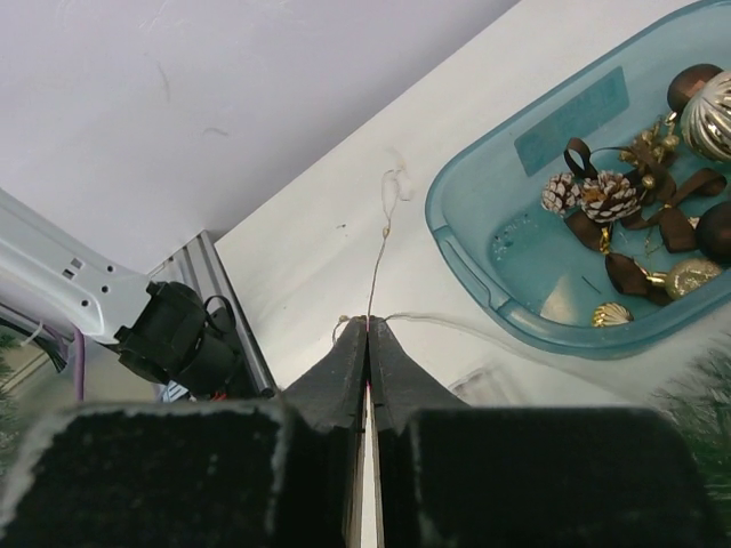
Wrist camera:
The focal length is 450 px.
> In the camera's view, which way, right or left, should the pinecone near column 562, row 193 be pushed to move it toward the gripper?
A) left B) right
A) left
> Which side of centre would the dark brown ball ornament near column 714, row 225 appear on in a copy of this photo wrongly mirrored left-to-right once, left or right?
A) left B) right
A) left
> To crop away whatever lies beyond the pinecone, on the side opposite the dark brown ball ornament, which edge of the image would you trim, left or right?
A) right B) left
B) left
